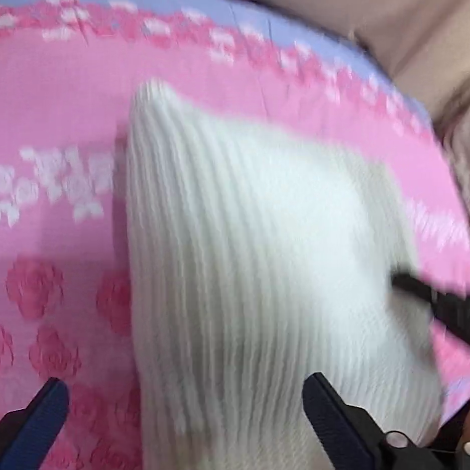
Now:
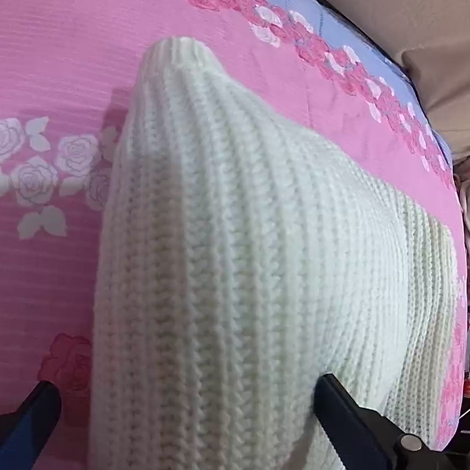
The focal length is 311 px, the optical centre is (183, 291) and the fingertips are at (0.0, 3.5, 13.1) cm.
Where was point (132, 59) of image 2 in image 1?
[123, 100]
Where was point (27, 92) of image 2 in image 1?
[57, 132]
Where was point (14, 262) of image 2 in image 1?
[73, 236]
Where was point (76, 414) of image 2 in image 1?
[122, 325]
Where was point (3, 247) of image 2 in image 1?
[65, 228]
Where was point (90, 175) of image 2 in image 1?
[113, 179]
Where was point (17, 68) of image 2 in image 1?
[48, 117]
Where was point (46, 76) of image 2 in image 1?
[68, 120]
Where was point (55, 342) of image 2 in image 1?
[105, 276]
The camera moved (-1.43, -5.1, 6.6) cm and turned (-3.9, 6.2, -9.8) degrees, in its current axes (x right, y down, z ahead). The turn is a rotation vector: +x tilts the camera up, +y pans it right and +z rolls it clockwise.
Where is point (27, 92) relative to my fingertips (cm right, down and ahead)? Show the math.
In image 1: (57, 132)
Lens distortion: too large to triangulate
Estimated depth ≈ 11.8 cm
Right of the camera ≈ -7.9 cm
Down from the camera ≈ -10.0 cm
Offset = (right, down, depth) − fingertips = (-7.9, -10.0, 11.8) − (0.0, 3.5, 13.1) = (-7.9, -13.5, -1.3) cm
Would closing now pinch that exact spot? no
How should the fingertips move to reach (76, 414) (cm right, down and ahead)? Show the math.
In image 1: (122, 325)
Lens distortion: too large to triangulate
Estimated depth ≈ 12.1 cm
Right of the camera ≈ -4.6 cm
Down from the camera ≈ 5.3 cm
Offset = (right, down, depth) − fingertips = (-4.6, 5.3, 12.1) − (0.0, 3.5, 13.1) = (-4.6, 1.8, -1.0) cm
Would closing now pinch that exact spot? maybe
